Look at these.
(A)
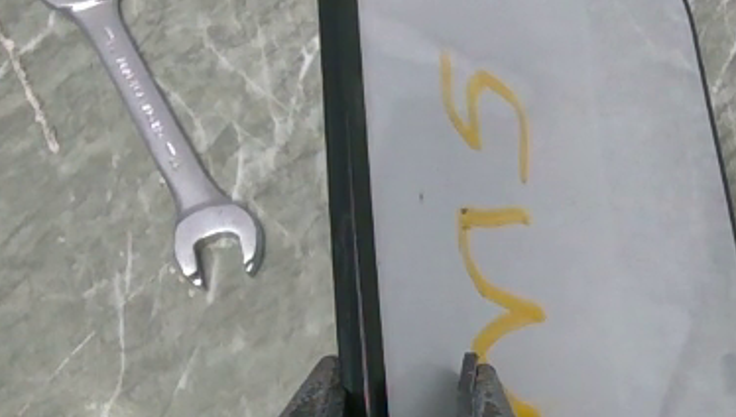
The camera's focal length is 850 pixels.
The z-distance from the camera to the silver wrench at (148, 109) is 461 mm.
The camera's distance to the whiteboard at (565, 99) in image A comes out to 233 mm.
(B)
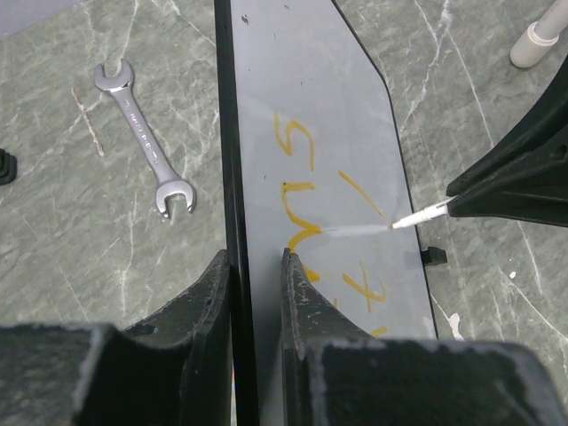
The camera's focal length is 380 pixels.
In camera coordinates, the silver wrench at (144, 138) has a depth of 437 mm.
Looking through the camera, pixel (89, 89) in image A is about 471 mm away.
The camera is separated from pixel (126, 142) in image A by 457 mm.
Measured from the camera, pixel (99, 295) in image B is 387 mm away.
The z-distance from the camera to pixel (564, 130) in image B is 200 mm.
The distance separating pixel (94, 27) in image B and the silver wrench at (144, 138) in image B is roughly 181 mm.
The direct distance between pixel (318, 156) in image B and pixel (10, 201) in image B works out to 387 mm.
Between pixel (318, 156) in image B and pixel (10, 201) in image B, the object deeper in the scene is pixel (10, 201) in image B.
